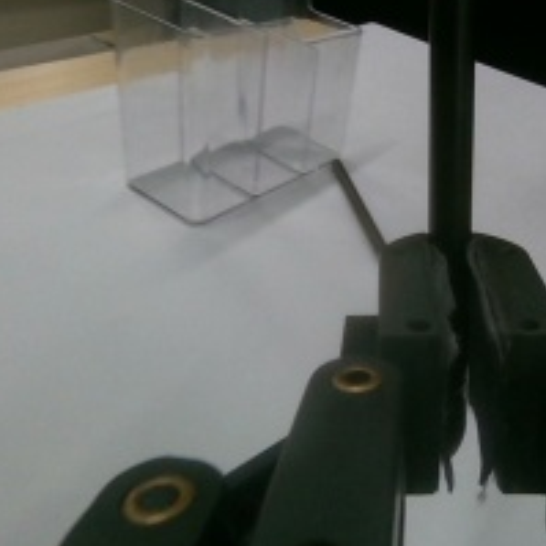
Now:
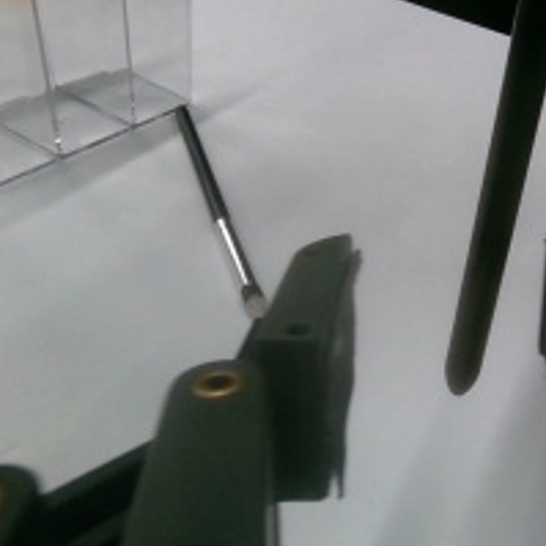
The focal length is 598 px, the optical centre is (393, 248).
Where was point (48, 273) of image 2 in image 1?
[262, 286]
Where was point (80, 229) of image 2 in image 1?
[277, 254]
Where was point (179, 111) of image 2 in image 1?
[334, 163]
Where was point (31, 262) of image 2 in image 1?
[248, 277]
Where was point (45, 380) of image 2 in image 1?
[276, 364]
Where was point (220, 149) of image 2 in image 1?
[369, 195]
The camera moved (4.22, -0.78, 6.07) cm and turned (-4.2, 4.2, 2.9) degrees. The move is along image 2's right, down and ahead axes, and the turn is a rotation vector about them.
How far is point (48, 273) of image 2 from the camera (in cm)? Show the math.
In image 1: (262, 286)
Lens distortion: small
Without the rotation = (262, 286) rotated by (4.2, -4.2, -2.9) degrees = (217, 250)
Disparity in x = 217 − 48 = 169 px
Pixels from centre = 217 − 393 = -176 px
Depth = (focal length × move right − pixels from centre × move ahead) / disparity = (598 × 4.22 − (-176) × 6.07) / 169 = (2523.56 − (-1068.32)) / 169 = 3591.88 / 169 = 21.3 cm
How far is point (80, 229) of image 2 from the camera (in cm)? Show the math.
In image 1: (277, 254)
Lens distortion: small
Without the rotation = (277, 254) rotated by (4.2, -4.2, -2.9) degrees = (230, 217)
Disparity in x = 230 − 80 = 150 px
Pixels from centre = 230 − 393 = -163 px
Depth = (focal length × move right − pixels from centre × move ahead) / disparity = (598 × 4.22 − (-163) × 6.07) / 150 = (2523.56 − (-989.41)) / 150 = 3512.97 / 150 = 23.4 cm
